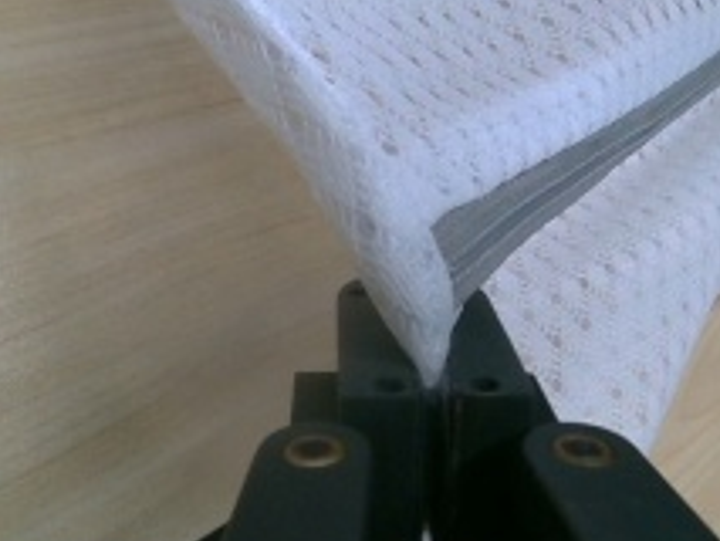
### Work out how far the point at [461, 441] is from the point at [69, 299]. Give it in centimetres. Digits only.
6.7

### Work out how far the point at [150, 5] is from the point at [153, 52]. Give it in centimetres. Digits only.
0.9

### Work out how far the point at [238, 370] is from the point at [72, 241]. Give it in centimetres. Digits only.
3.6

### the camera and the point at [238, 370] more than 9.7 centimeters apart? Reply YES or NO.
YES

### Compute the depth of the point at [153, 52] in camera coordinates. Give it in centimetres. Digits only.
13.0

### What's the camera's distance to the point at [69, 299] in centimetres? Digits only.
11.2

